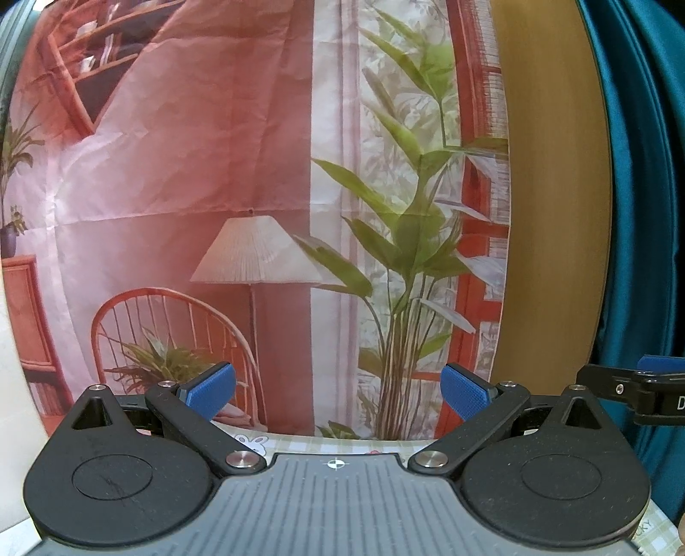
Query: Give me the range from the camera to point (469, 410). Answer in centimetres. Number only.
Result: 9.8
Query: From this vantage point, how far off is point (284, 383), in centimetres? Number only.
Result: 66.5
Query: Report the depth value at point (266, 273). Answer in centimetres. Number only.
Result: 62.1
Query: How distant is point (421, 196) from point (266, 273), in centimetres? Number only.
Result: 34.3
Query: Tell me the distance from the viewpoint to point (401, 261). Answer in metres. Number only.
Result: 0.594
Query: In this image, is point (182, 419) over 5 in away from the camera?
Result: No
